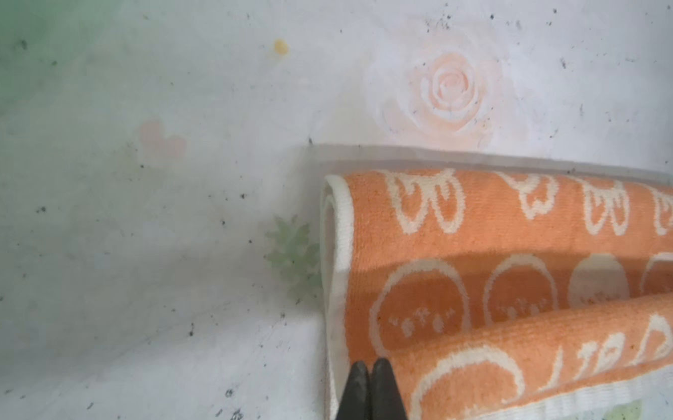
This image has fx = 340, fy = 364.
[request] Let me know the depth of pixel column 511, row 142. Answer in millimeters. A rough figure will do.
[reply] 179
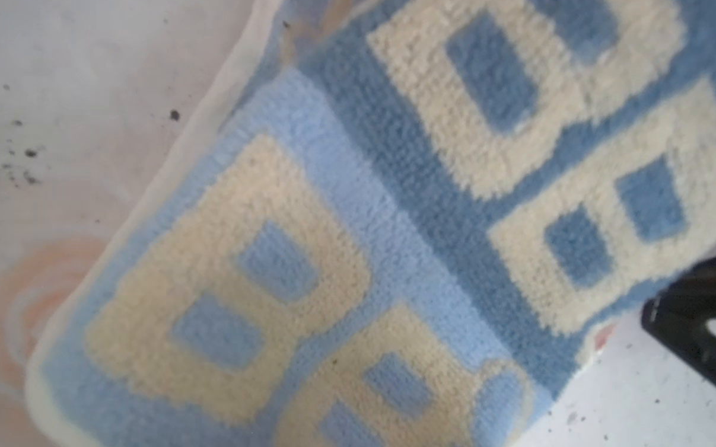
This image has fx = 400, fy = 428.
[request] Let me know the depth of pixel column 480, row 38. Answer in millimeters. A rough figure will do.
[reply] 65
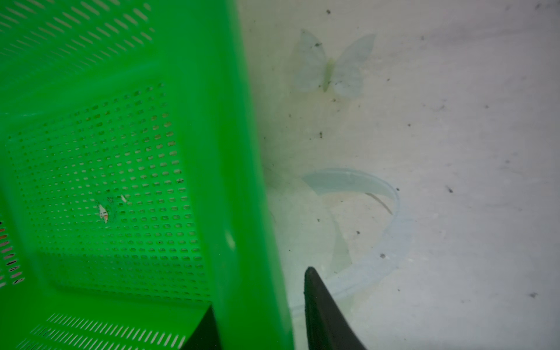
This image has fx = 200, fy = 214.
[request] Let me know the depth of pixel column 259, row 64. Answer in millimeters. A rough figure will do.
[reply] 122
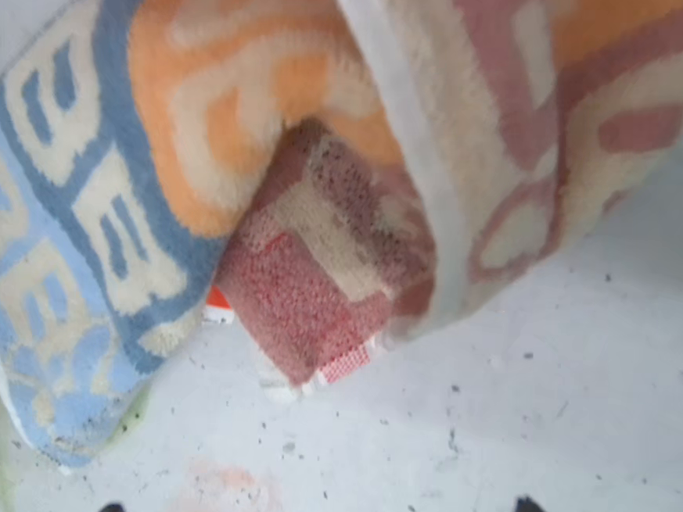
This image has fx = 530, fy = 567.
[request] Let me know the depth of pixel column 131, row 202. Answer in millimeters. A rough figure will do.
[reply] 116
